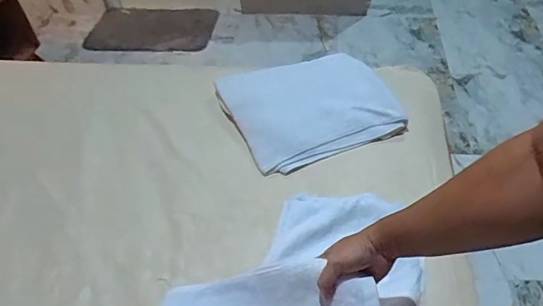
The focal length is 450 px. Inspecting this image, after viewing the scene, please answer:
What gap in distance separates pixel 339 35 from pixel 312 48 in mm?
190

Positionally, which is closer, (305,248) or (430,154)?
(305,248)

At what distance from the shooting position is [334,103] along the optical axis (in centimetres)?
92.0

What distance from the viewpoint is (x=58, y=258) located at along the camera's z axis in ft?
2.50

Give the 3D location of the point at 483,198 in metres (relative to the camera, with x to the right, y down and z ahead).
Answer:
(0.217, 0.047, 0.439)

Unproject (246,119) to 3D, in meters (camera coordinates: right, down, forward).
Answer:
(-0.048, -0.069, 0.933)

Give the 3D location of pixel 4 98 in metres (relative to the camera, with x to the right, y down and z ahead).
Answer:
(-0.654, -0.134, 1.205)

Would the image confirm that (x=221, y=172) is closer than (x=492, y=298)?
Yes

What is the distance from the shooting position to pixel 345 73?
3.234 feet

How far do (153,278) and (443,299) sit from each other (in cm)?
77.8

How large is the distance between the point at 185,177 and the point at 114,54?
1421 millimetres

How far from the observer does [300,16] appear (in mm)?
2108

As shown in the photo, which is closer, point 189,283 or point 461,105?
point 189,283

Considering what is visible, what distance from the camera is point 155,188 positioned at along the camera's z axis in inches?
32.77

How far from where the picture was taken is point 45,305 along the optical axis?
0.71 meters

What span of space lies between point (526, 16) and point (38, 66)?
201.6 centimetres

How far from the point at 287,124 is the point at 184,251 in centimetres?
30.4

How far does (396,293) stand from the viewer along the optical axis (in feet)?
2.27

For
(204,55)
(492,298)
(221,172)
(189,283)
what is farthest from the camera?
(204,55)

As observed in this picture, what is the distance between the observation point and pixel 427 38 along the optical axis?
6.517 ft

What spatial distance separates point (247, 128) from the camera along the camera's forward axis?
922mm

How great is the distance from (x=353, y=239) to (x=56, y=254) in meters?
0.49

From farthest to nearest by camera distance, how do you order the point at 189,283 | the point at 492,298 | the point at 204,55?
the point at 204,55 > the point at 492,298 > the point at 189,283
